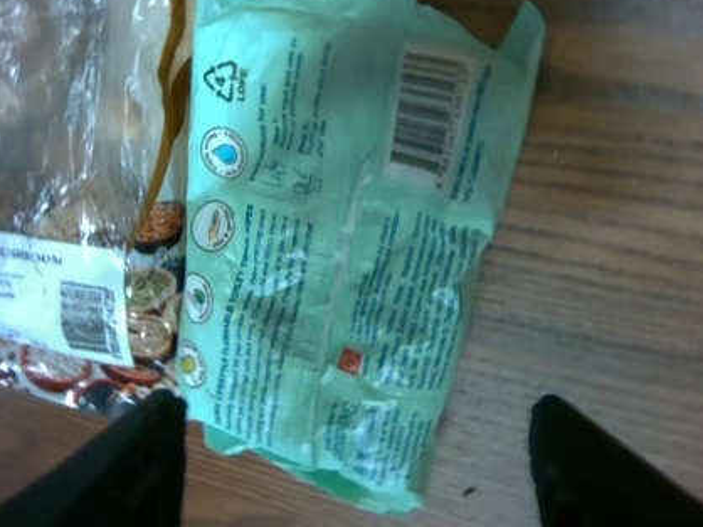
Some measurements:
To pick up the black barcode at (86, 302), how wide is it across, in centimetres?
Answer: 1.4 centimetres
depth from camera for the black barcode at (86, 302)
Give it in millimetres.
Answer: 146 millimetres
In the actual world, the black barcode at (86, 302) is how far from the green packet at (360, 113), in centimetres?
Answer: 9.1 centimetres
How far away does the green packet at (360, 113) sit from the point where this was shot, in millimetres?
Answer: 117 millimetres
